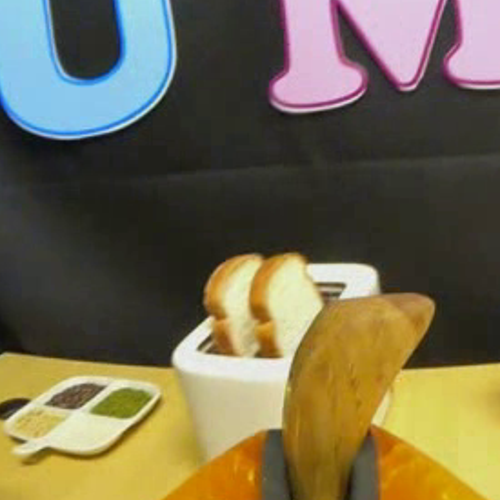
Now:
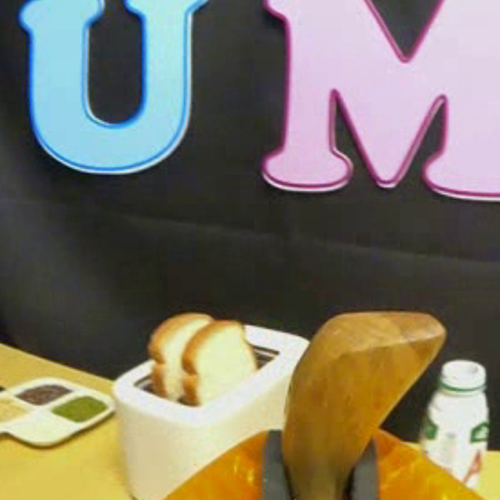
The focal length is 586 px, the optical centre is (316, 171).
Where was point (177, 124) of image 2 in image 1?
[165, 64]
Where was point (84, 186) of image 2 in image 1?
[71, 156]
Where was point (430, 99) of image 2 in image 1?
out of view
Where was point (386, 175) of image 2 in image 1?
[405, 77]
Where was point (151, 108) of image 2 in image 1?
[133, 52]
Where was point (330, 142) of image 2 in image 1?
[339, 53]
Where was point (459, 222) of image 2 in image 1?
[491, 115]
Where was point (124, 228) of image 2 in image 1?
[124, 193]
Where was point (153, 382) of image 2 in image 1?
[218, 342]
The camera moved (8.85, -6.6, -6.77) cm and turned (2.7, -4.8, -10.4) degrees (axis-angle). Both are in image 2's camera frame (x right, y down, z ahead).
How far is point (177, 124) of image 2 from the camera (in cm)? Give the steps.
In image 1: (165, 64)
Lens distortion: too large to triangulate
Depth: about 76.1 cm
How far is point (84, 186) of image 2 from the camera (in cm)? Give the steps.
In image 1: (71, 156)
Lens distortion: too large to triangulate
Depth: about 80.6 cm
